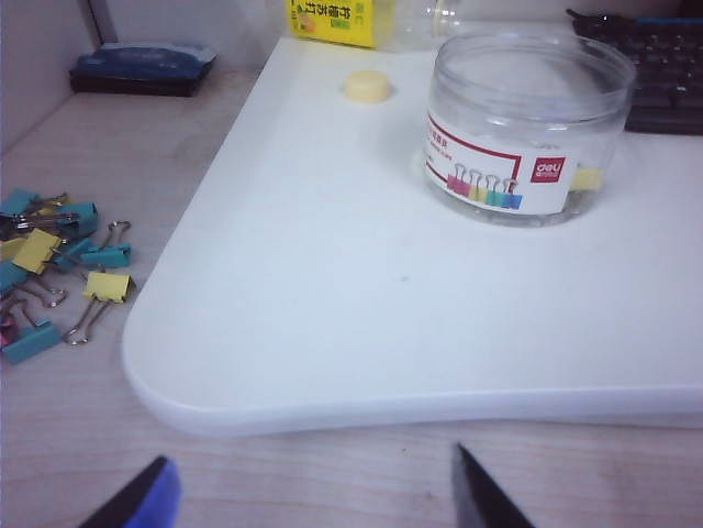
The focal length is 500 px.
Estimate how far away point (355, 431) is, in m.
0.234
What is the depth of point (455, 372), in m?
0.191
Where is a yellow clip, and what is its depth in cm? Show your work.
Position in the image: (40, 242)
Edge pixels: (26, 268), (47, 234)
Apparent size = √((47 - 26)² + (268 - 234)²) = 40 px
Physical size ≈ 2.5 cm
Depth = focal length · physical size / apparent size = 500 · 2.5 / 40 = 31.2 cm
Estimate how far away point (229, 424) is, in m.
0.177
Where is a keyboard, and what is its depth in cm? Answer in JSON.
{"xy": [665, 46], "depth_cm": 37.1}
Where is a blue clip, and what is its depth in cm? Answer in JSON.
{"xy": [79, 228], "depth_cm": 33.5}
